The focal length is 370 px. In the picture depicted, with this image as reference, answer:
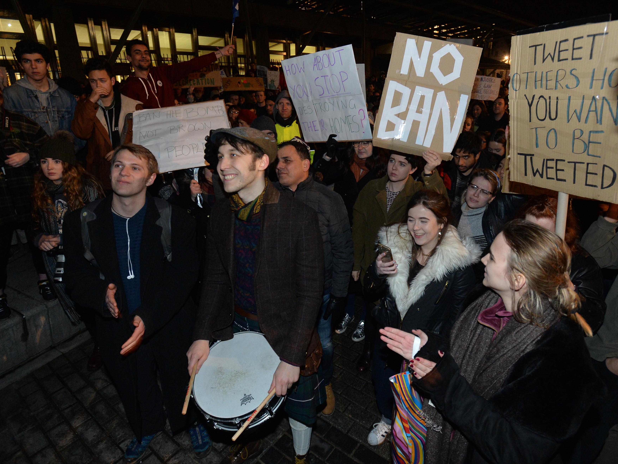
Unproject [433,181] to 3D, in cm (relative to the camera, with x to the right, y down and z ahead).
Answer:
(122, -50, 362)

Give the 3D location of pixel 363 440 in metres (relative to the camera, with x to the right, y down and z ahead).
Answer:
(0.47, 1.78, 3.14)

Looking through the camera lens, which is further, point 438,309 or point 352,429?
point 352,429

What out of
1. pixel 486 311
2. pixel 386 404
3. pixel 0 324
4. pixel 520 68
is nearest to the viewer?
pixel 486 311

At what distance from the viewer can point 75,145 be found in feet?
12.9

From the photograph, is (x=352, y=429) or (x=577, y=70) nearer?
(x=577, y=70)

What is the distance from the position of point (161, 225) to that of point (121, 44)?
10.2 metres

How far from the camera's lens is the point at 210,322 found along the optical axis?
248 centimetres

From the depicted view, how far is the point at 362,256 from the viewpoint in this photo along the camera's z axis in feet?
13.4

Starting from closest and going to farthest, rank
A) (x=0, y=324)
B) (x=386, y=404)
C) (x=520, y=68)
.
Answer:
(x=520, y=68), (x=386, y=404), (x=0, y=324)

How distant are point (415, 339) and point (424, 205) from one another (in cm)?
117

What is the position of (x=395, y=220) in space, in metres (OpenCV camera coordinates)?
(0.88, -0.11, 3.75)

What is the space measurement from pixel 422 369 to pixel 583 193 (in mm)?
1381

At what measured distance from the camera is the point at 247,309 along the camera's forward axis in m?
2.57

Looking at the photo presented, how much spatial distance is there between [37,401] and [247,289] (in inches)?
112

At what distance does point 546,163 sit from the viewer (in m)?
2.28

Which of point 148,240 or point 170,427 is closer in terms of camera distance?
point 148,240

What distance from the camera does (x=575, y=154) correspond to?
212cm

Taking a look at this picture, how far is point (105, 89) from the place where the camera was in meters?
4.02

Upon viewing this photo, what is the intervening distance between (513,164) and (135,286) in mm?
2804

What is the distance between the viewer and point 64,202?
3351 millimetres

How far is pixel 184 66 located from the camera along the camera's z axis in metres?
5.55

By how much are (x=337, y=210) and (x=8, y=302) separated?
410 centimetres
